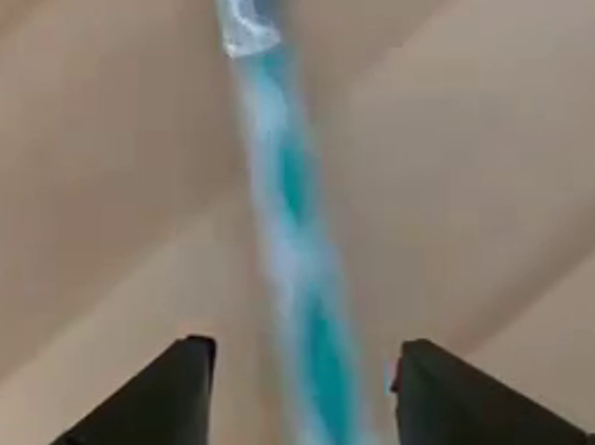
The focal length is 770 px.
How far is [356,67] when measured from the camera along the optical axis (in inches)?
5.10

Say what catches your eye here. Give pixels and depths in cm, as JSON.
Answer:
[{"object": "knife", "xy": [288, 207], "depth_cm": 12.9}]

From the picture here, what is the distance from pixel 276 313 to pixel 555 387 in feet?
0.16

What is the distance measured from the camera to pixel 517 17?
130mm

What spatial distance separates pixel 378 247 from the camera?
0.13m

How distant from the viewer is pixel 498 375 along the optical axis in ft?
0.43

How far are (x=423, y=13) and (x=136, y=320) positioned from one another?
2.75 inches

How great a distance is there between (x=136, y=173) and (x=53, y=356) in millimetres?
34

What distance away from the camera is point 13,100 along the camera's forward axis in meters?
0.13

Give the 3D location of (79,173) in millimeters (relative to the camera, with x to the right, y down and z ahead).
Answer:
(-37, -8, 128)

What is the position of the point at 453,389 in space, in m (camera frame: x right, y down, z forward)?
(0.017, 0.019, 0.087)

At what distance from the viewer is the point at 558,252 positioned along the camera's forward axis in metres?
0.13

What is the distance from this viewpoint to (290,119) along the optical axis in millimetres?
129

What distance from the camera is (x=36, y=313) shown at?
12.8cm
